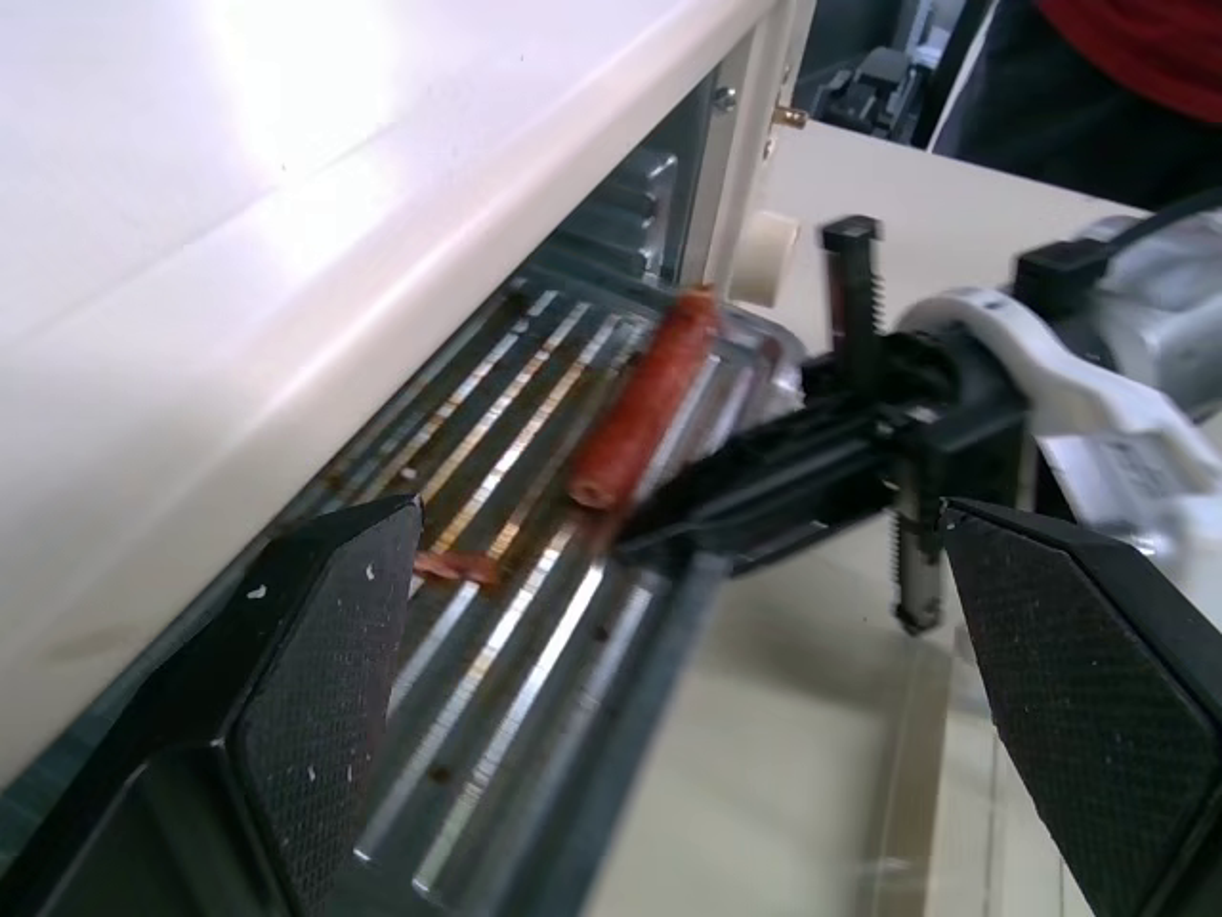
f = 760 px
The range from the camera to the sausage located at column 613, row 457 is 8 inches.
